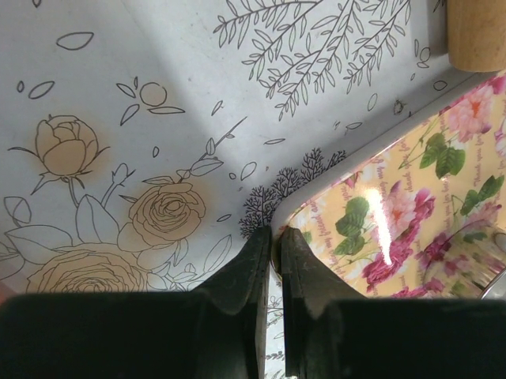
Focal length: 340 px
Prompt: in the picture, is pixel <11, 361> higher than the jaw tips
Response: Nope.

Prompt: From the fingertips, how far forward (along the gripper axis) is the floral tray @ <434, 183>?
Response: 40 mm.

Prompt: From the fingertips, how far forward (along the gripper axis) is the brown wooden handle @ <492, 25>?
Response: 39 mm.

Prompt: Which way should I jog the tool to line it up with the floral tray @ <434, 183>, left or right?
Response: Right.

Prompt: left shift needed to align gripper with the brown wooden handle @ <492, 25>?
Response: Nope.

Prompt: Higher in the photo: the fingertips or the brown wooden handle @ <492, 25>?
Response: The brown wooden handle @ <492, 25>.

